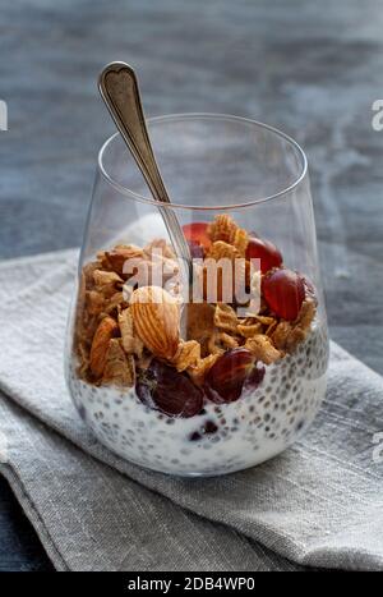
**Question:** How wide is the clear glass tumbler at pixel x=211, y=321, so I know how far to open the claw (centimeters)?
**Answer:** Maybe 8 centimeters.

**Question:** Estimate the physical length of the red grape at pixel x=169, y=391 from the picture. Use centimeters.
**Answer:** Around 2 centimeters long.

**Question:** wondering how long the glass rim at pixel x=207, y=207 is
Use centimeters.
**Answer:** My estimate is 7 centimeters.

